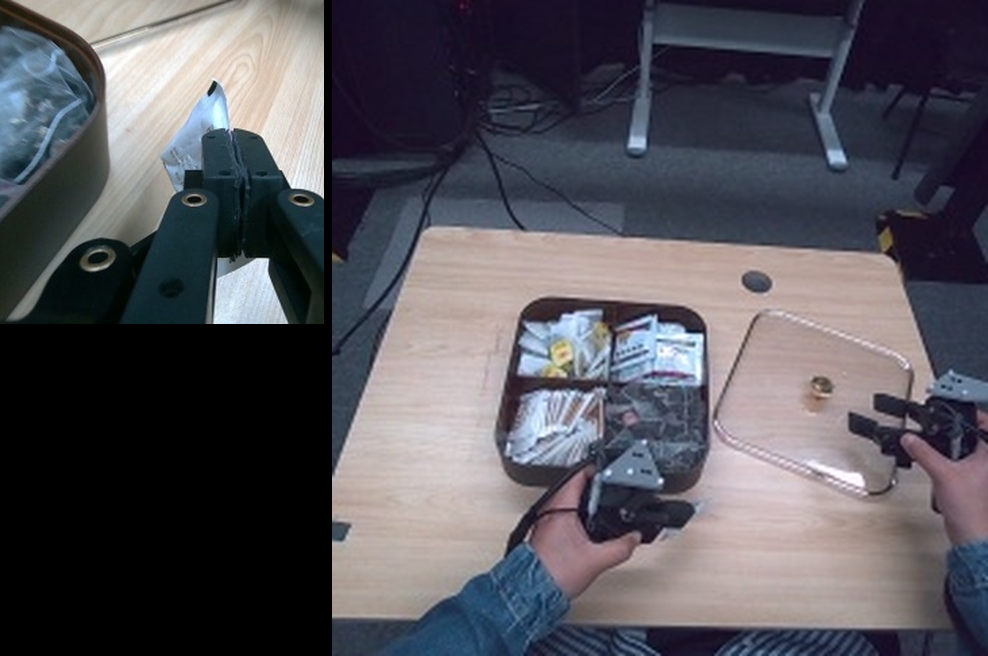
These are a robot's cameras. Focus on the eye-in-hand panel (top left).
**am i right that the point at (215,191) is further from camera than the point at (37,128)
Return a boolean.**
False

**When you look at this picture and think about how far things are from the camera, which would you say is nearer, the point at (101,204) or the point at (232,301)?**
The point at (232,301)

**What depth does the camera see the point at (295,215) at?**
0.067 m

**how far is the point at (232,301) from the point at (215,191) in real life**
0.087 m

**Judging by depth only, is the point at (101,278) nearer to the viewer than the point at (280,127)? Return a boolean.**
True

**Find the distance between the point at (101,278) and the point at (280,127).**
0.185 m

